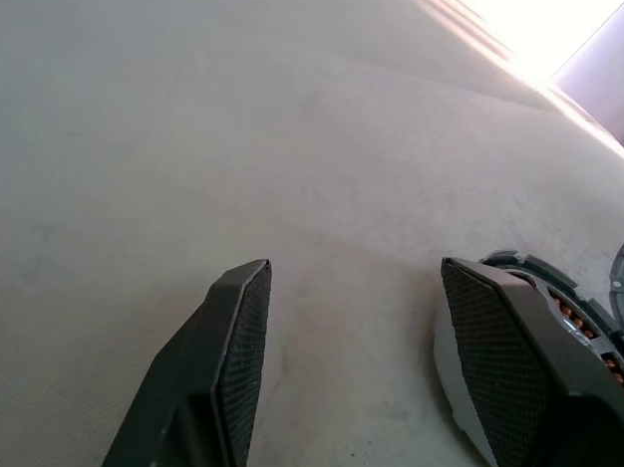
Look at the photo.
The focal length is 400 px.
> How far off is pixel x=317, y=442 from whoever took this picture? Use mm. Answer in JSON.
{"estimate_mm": 95}
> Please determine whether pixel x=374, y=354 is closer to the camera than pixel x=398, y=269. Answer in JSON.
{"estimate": true}
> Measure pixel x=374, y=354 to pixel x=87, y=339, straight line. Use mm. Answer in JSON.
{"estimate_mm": 77}
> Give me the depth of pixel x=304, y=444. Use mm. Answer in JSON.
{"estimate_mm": 93}
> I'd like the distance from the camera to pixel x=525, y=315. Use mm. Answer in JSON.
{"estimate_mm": 67}
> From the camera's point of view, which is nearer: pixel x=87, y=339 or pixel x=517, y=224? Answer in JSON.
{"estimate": "pixel x=87, y=339"}
